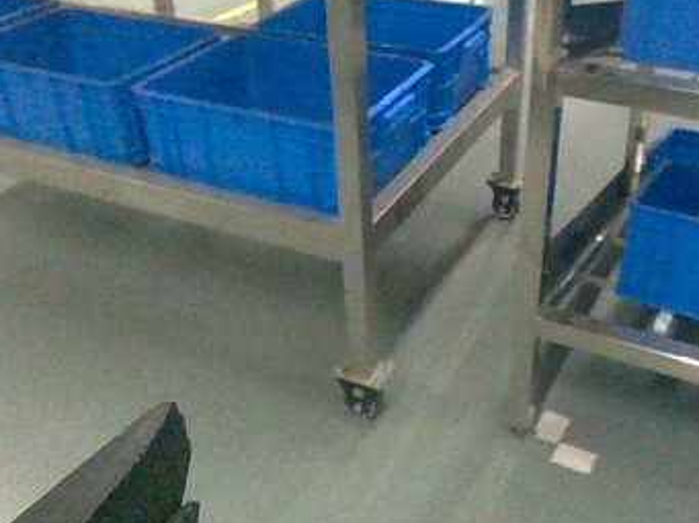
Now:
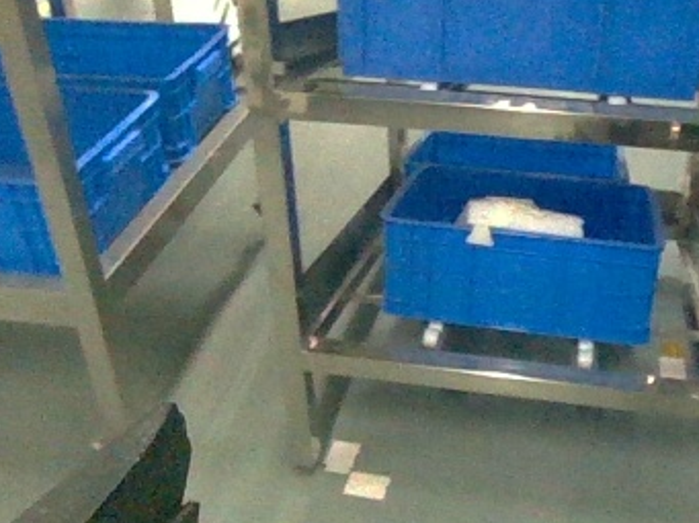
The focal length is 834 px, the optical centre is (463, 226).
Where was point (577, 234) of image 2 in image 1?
out of view
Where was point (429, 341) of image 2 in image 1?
[659, 328]
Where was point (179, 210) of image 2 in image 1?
[434, 172]
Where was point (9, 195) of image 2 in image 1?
[304, 137]
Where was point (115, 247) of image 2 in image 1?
[382, 196]
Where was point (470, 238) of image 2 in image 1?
out of view
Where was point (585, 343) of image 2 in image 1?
out of view
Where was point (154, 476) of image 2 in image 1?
on the gripper
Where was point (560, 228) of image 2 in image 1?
out of view
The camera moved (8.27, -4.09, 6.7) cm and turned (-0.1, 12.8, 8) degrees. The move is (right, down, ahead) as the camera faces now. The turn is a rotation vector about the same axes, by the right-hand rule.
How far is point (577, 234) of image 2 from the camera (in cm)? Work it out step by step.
Same point in image 1: out of view, so can't triangulate
Estimated depth: about 123.3 cm
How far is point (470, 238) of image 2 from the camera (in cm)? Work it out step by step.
Same point in image 1: out of view, so can't triangulate
Estimated depth: about 123.2 cm
